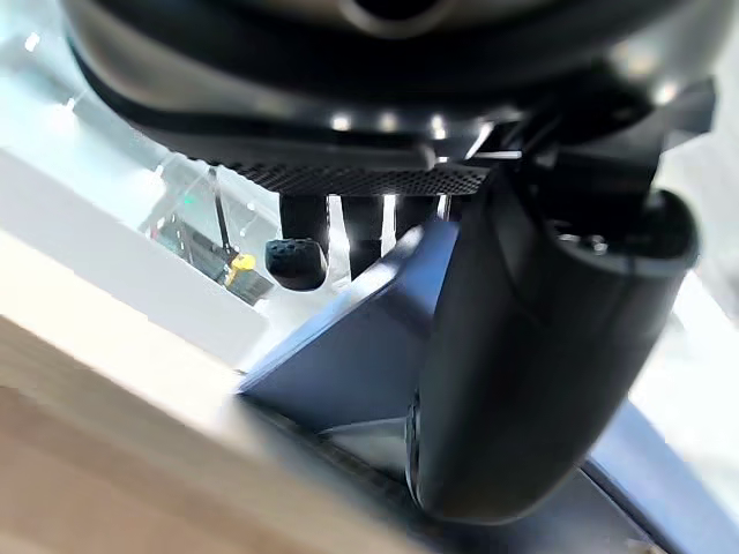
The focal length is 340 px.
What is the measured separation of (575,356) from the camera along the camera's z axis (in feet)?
0.15

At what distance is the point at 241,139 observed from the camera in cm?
5.2

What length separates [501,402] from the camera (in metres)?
0.06

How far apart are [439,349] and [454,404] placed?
1.1 cm

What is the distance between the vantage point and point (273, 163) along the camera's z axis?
0.200ft

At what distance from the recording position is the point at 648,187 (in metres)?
0.04

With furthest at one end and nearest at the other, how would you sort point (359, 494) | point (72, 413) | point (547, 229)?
point (359, 494) > point (72, 413) > point (547, 229)

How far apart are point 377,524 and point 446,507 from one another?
3.09 inches

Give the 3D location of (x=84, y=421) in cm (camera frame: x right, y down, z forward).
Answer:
(-8.7, 3.7, 10.0)

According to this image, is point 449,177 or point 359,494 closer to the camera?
point 449,177

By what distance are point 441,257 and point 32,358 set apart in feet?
0.39

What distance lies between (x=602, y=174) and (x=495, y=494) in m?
0.06

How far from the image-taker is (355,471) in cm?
16.0

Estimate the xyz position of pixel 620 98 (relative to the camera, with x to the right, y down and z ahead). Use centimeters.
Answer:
(2.8, -2.4, 4.2)

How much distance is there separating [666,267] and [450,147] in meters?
0.03

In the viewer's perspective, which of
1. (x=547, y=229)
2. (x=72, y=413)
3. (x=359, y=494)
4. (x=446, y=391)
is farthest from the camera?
(x=359, y=494)

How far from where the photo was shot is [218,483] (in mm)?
113

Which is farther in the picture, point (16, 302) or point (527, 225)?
point (16, 302)

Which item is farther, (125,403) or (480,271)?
(125,403)

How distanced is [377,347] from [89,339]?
0.325 feet

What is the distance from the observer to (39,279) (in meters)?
0.15

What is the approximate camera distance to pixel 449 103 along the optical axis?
4.4 centimetres

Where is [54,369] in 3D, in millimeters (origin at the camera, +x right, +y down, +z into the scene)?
(-93, 21, 97)
